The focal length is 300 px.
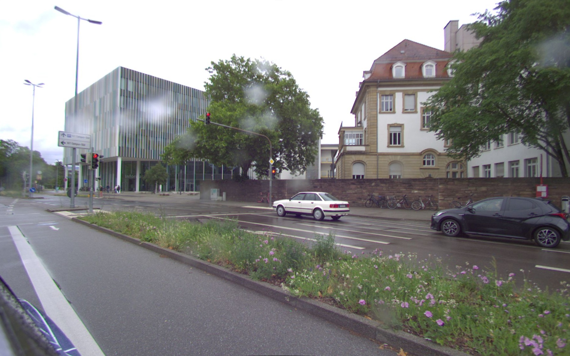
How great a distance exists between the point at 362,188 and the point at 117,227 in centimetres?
1887

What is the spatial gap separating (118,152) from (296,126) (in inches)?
2093

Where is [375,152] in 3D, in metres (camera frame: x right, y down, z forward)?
(12.30, -3.07, 38.29)

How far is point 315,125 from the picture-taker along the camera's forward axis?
1254 inches

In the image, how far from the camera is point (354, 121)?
172 feet

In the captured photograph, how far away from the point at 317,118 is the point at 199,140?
41.4 ft

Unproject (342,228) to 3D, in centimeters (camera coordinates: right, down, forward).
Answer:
(296, 238, 1415)

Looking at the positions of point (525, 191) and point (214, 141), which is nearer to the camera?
point (525, 191)

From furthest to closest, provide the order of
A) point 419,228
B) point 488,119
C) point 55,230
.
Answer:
1. point 488,119
2. point 419,228
3. point 55,230

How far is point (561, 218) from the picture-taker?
27.6ft

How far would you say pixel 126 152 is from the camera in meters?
67.5

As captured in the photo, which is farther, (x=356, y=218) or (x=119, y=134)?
(x=119, y=134)

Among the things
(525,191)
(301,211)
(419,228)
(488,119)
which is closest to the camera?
(419,228)

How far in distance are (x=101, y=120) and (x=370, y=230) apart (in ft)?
262

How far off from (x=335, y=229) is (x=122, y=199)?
38.7 meters

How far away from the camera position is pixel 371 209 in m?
22.7

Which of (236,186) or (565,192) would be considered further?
(236,186)

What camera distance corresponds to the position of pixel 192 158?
29841 millimetres

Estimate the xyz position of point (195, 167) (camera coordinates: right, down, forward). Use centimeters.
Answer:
(-2207, -242, 7671)

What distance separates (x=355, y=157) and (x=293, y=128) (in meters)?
12.2

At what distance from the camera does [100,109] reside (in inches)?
2928

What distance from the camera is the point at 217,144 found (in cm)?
2742

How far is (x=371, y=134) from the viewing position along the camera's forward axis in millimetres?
38439
